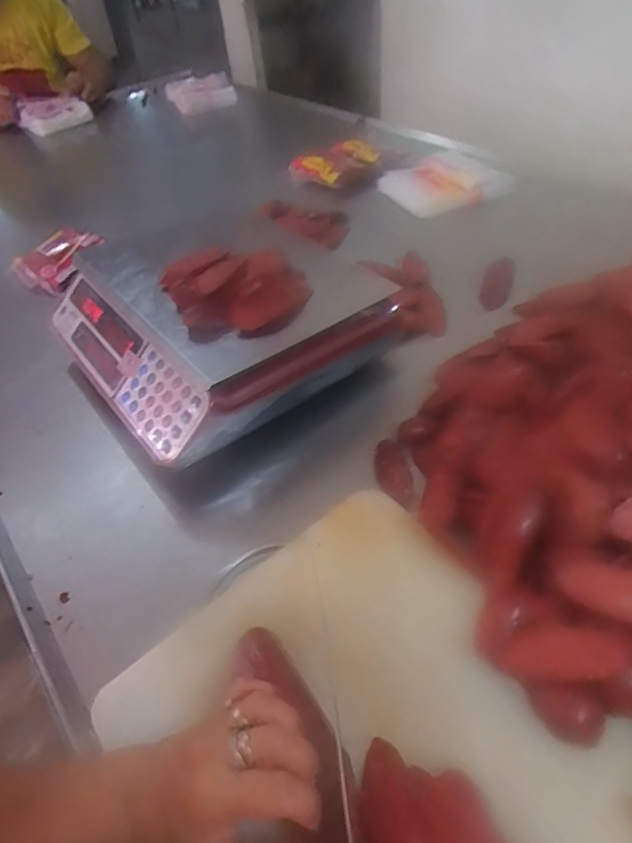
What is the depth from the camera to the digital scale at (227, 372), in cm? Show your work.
Edge pixels: (133, 437), (393, 283)
True size parallel to the image plane ≈ 37.7 cm
Size in the image = √((393 - 133)² + (437 - 283)²) = 302 px
Focal length ≈ 510 px
Distance = focal length · true size / size in the image = 510 · 37.7 / 302 = 63.7 cm
